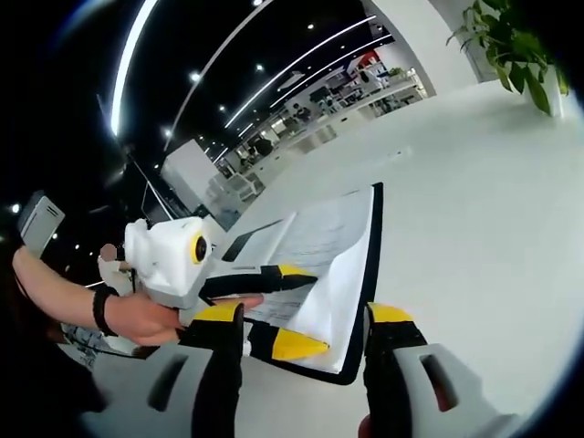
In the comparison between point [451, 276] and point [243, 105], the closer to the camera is point [451, 276].
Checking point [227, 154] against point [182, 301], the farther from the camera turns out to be point [227, 154].
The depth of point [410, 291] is 14.9 cm.
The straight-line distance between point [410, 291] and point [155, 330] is 25.6 cm.
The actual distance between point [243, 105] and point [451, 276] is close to 556.0 cm.
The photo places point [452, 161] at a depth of 23.3 cm.
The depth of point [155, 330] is 13.5 cm.
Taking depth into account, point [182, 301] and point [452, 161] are 40.0 cm apart.
